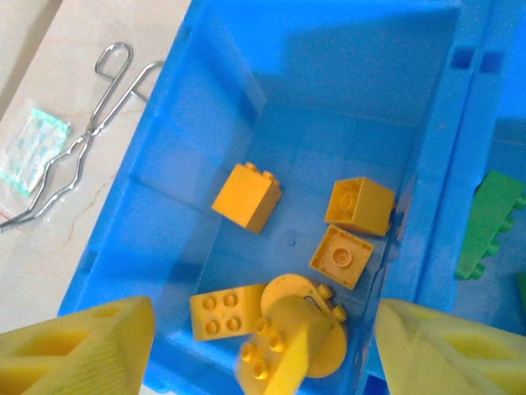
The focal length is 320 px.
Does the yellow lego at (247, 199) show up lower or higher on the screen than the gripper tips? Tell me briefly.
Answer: In the image, the yellow lego at (247, 199) appears higher than the gripper tips.
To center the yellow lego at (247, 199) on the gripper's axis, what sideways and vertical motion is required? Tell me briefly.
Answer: Move 1.2 centimeters to the left and 3.2 centimeters down.
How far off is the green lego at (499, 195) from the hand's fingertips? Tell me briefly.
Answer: Distance is 16.6 centimeters.
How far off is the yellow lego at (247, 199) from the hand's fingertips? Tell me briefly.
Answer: Distance is 13.9 centimeters.
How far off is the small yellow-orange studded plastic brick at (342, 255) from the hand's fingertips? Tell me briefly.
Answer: Distance is 13.6 centimeters.
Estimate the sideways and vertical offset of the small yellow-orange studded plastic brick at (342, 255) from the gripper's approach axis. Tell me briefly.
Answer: It's 5.2 centimeters to the right and 6.1 centimeters down.
